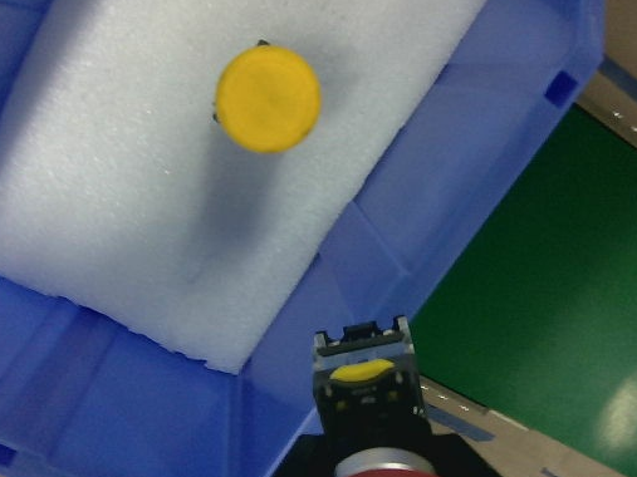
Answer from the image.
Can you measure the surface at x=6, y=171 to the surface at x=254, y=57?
148 millimetres
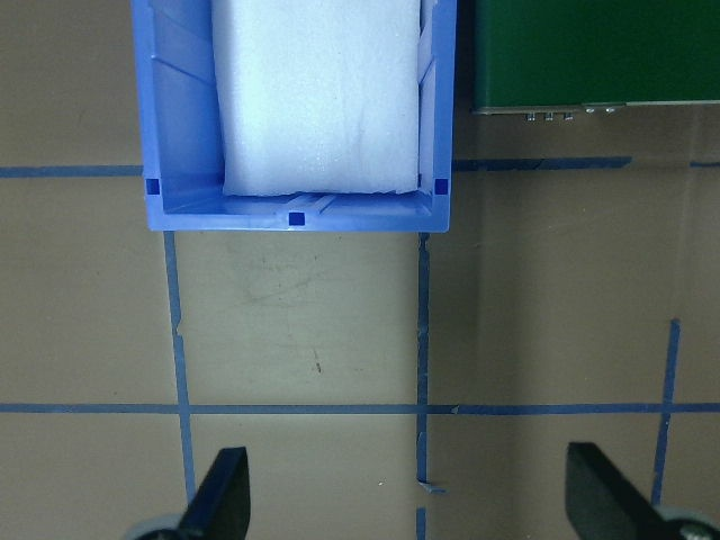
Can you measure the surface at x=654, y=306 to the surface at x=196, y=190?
425 millimetres
